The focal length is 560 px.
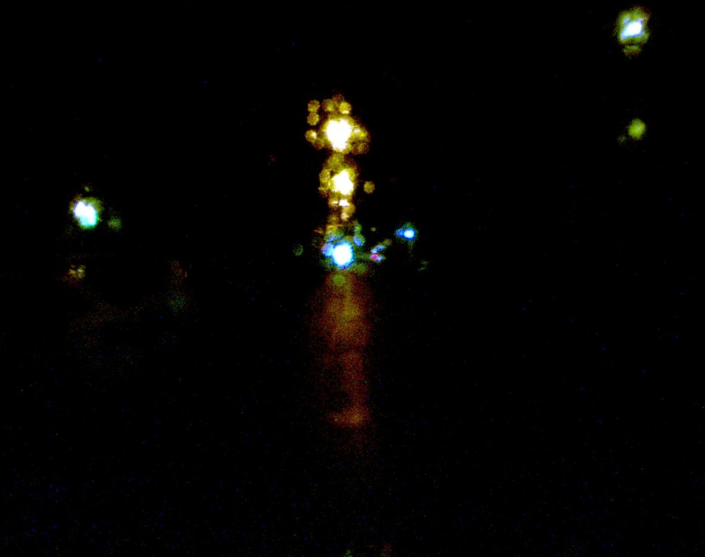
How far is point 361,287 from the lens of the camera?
2552 cm

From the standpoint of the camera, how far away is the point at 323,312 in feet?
53.2

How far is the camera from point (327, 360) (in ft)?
29.4

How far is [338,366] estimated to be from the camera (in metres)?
8.36

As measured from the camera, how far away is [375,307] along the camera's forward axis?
16733mm

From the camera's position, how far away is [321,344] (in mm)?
10498

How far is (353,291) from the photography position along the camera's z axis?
23.4 m

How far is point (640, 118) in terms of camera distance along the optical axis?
14.7 metres
